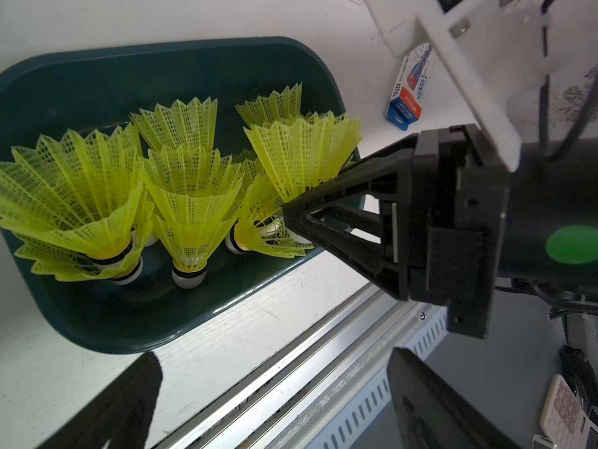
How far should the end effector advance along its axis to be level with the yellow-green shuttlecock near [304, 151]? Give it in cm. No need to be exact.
Around 9 centimetres.
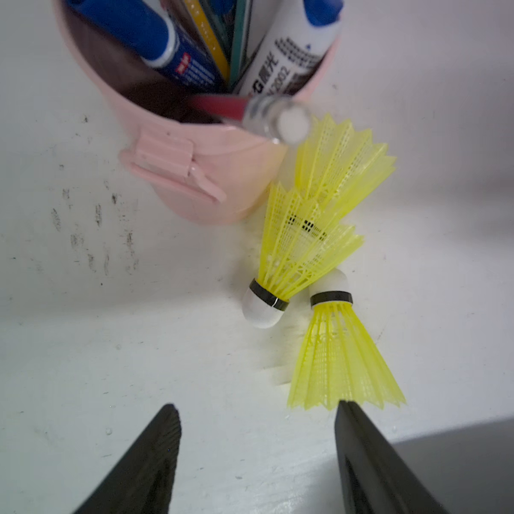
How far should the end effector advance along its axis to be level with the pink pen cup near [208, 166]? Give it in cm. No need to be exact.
Around 5 centimetres.
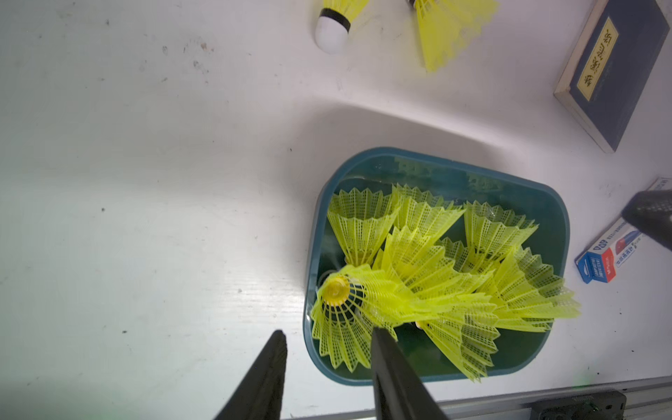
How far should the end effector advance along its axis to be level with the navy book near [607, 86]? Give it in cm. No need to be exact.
Around 26 centimetres.
